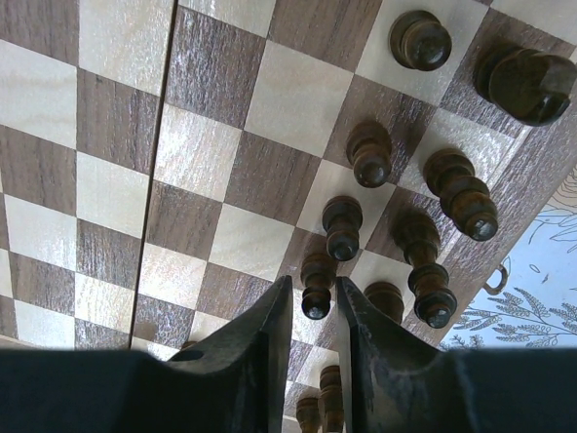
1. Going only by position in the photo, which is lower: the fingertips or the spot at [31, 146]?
The fingertips
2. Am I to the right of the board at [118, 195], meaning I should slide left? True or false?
True
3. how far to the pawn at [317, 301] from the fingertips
About 1.0 cm
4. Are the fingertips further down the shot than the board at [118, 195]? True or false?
True
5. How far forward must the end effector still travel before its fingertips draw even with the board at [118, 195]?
About 2.9 cm
